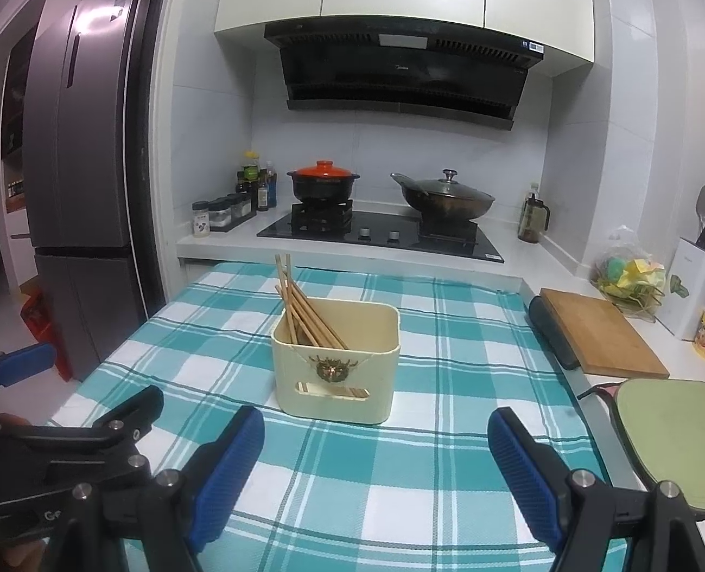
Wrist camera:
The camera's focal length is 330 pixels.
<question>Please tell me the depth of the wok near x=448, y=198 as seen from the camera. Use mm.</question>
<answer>941mm</answer>
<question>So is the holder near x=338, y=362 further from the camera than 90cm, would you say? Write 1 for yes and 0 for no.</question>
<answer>0</answer>
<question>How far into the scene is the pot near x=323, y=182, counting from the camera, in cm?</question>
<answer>104.7cm</answer>
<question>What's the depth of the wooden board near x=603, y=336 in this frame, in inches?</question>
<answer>19.8in</answer>
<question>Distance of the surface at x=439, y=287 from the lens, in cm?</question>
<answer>83.5cm</answer>
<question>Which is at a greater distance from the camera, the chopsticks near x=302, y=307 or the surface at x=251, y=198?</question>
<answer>The surface at x=251, y=198</answer>
